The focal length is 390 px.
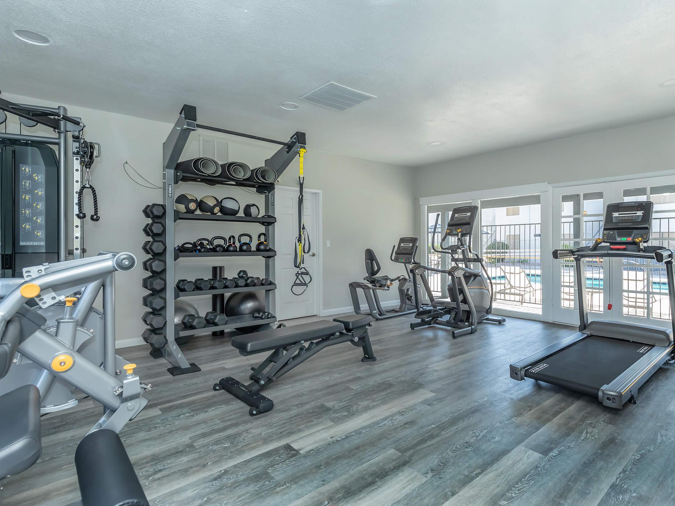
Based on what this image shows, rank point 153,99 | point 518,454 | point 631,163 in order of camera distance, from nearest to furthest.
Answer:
1. point 518,454
2. point 153,99
3. point 631,163

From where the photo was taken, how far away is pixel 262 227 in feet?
18.0

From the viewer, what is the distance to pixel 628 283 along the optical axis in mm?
4765

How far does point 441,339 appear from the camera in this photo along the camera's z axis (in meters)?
4.63

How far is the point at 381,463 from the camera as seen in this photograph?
2.03 m

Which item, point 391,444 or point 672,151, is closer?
point 391,444

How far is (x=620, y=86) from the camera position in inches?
139

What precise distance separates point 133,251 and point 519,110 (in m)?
4.54

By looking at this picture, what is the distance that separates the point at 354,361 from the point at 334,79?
2.59 meters

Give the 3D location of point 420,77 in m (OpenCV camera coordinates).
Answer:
(0.71, -1.51, 3.35)

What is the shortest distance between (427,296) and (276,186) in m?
3.46

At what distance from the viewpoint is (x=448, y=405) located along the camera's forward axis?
272 cm

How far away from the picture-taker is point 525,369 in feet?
10.0

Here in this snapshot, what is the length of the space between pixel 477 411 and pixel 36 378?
2.58m

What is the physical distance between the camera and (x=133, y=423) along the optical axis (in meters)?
2.51

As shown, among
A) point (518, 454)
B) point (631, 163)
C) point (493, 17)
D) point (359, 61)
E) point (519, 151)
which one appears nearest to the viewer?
point (518, 454)

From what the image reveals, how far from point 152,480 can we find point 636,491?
2276 millimetres

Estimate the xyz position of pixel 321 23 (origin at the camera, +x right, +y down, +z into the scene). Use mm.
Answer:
(-103, -1496, 2562)

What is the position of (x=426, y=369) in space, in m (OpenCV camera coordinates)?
(0.80, 1.05, 3.51)

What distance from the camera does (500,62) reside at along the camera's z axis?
3.08 meters

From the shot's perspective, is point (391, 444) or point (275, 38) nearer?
point (391, 444)

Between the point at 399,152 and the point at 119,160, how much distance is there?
151 inches

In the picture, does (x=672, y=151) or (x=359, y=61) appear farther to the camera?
(x=672, y=151)
